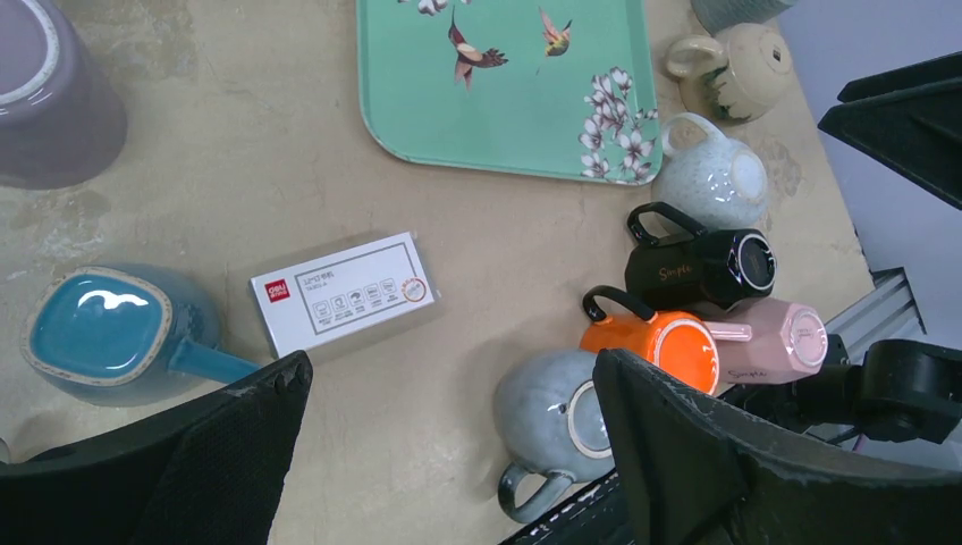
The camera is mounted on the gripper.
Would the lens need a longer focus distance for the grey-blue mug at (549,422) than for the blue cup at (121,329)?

yes

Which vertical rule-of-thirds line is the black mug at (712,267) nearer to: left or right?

right

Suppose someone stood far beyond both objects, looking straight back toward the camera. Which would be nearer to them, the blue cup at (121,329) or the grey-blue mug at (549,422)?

the grey-blue mug

